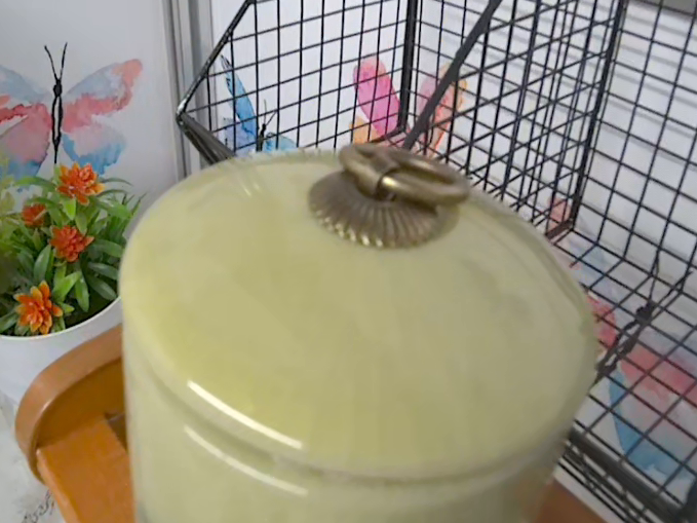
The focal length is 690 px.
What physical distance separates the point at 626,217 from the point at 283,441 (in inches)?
11.78

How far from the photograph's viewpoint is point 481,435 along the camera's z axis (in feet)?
0.306

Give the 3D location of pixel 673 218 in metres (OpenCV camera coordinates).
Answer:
(0.148, -0.020, 0.331)

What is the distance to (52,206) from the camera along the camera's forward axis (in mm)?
475

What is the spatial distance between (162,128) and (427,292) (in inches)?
22.81

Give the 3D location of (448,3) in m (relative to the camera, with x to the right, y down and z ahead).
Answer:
(0.049, -0.122, 0.343)

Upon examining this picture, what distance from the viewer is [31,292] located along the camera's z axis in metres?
0.469

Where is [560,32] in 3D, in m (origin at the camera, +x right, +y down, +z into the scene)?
(0.098, -0.101, 0.321)

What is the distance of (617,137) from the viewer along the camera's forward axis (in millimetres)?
334

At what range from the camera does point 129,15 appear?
0.561 m

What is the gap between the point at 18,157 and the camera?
0.559 metres

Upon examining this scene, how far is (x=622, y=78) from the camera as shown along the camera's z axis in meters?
0.319

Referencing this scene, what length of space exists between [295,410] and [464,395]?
0.075 feet

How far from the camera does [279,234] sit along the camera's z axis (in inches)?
4.28

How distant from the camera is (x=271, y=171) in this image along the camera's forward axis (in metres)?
0.122

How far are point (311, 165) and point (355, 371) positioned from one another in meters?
0.042
